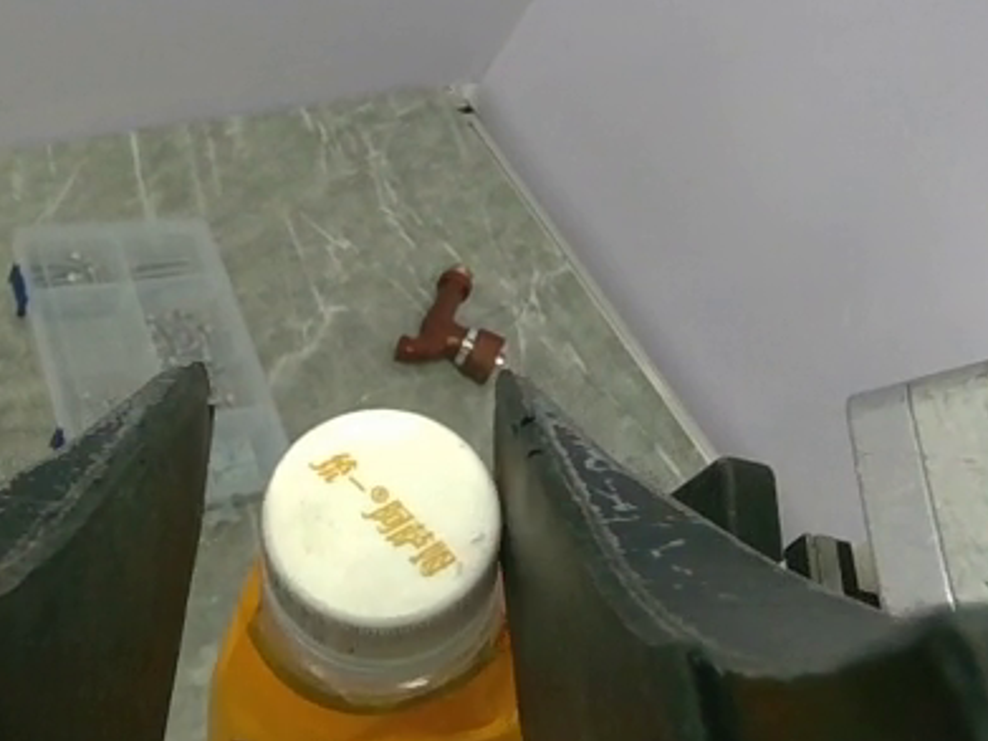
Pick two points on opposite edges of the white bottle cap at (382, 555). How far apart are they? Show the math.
True size: about 3.3 cm
Edges: (371, 410), (393, 685)
Size in pixels = sqrt((393 - 371)^2 + (685 - 410)^2) = 276 px
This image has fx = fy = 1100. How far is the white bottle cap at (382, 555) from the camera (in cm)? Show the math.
Depth = focal length * true size / size in pixels = 1100 * 3.3 / 276 = 13.2 cm
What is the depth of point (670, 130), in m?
0.93
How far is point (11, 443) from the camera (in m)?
0.66
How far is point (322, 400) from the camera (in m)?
0.78
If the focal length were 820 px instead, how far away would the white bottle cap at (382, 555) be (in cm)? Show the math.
Depth = focal length * true size / size in pixels = 820 * 3.3 / 276 = 9.8 cm
